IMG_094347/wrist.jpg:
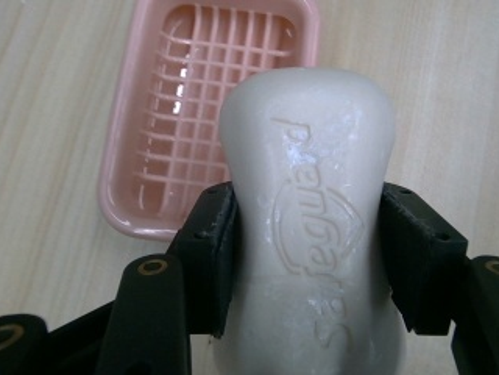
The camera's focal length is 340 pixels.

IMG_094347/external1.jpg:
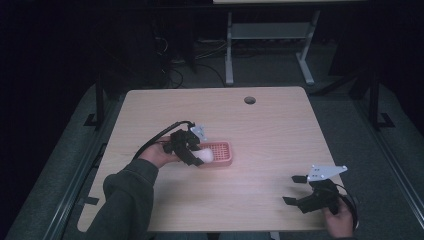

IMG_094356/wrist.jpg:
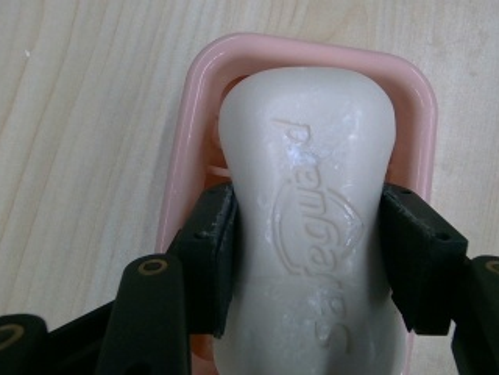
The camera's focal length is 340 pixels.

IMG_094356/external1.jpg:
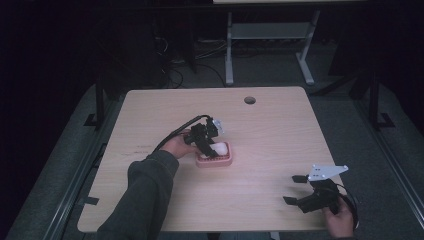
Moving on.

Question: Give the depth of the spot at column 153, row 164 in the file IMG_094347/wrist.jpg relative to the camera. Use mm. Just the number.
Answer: 164

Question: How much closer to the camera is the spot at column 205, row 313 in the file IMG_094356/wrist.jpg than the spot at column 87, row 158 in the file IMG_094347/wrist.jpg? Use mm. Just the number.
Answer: 110

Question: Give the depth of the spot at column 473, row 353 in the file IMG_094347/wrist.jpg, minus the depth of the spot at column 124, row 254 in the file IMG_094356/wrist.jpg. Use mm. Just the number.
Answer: -83

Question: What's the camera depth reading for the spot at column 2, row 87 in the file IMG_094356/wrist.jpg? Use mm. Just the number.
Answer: 150

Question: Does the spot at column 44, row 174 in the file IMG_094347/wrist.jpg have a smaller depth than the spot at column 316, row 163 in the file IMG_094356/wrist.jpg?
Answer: no

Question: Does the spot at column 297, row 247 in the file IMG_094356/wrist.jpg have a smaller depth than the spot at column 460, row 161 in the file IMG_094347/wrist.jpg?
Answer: yes

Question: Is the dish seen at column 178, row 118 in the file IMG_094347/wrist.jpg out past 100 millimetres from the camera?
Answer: yes

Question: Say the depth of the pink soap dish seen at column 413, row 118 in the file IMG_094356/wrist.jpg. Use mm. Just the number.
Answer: 108

